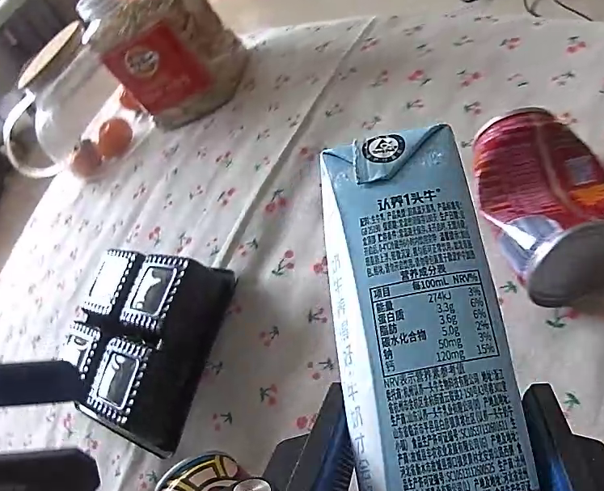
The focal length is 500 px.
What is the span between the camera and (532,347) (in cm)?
19.4

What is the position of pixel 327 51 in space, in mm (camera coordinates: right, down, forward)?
(14, -156, 383)

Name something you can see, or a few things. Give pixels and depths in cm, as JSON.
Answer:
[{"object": "crushed red can", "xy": [551, 201], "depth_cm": 19.3}, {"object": "red label", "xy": [158, 50], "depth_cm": 36.8}, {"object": "blue milk carton", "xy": [432, 374], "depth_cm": 8.8}, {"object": "black four-cell box", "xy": [145, 333], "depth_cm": 26.6}]

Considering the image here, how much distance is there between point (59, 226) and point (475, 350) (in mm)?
471

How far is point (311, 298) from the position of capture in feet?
0.874

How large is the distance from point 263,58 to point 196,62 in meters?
0.071

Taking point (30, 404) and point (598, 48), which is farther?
point (598, 48)

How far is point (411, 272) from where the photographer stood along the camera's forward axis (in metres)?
0.098

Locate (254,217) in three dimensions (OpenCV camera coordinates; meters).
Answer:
(-0.031, -0.017, 0.315)

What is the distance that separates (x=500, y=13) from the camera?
0.826 meters

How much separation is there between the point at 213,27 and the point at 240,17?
3.438ft

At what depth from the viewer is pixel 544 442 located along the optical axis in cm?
8.0

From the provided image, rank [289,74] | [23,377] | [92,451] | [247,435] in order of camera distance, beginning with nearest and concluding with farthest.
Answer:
1. [23,377]
2. [247,435]
3. [92,451]
4. [289,74]

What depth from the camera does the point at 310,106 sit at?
1.147 feet

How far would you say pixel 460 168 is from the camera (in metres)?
0.108

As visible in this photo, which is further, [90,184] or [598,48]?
[90,184]

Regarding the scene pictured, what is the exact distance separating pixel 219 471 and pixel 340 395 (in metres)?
0.113

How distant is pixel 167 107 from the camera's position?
1.369 feet
